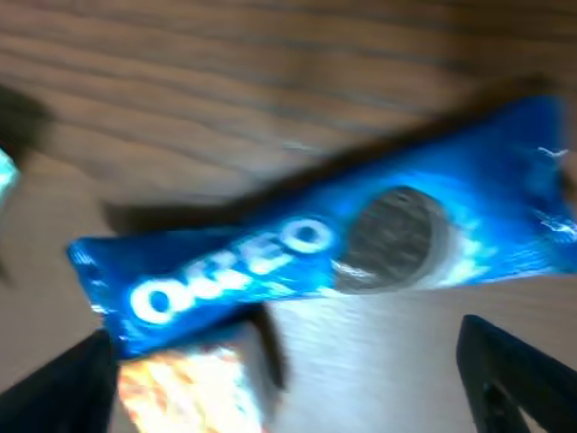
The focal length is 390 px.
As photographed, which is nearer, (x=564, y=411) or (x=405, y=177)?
(x=564, y=411)

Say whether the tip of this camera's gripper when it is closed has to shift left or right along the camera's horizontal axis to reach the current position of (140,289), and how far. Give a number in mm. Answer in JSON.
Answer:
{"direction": "left", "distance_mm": 57}

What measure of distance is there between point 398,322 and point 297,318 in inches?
1.82

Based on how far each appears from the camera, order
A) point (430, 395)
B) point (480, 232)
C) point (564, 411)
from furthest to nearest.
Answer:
point (430, 395)
point (480, 232)
point (564, 411)

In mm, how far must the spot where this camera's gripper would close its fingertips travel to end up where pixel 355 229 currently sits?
56

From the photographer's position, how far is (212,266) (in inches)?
5.86

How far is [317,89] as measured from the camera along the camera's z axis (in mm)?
150

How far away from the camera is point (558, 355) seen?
0.166 meters

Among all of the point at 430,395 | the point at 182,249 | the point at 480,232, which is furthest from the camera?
the point at 430,395

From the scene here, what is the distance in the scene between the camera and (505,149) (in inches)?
5.10

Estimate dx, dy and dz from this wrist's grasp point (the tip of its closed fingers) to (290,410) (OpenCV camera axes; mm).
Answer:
(3, 69, 112)

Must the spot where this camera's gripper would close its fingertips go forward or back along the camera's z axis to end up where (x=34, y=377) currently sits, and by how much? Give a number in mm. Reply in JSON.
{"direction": "back", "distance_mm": 26}

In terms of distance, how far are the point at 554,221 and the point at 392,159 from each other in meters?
0.056

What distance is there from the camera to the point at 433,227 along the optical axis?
0.130 meters

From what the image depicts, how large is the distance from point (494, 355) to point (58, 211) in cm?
19.8

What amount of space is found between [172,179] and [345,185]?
0.081 m

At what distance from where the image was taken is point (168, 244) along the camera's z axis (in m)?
0.162

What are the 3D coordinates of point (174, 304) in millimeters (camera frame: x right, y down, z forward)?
(-46, 36, 156)

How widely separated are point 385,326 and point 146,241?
4.45 inches

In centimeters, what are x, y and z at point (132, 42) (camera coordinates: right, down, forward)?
(-6.4, -7.2, 15.8)

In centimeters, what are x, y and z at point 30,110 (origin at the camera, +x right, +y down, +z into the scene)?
(-12.1, -5.0, 17.8)

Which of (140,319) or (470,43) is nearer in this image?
(470,43)

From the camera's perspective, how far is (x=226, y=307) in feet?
0.525

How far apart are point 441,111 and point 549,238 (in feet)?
0.186

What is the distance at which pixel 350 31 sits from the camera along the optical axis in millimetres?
141

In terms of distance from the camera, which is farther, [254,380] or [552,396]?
[254,380]

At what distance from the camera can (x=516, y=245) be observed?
13.0 cm
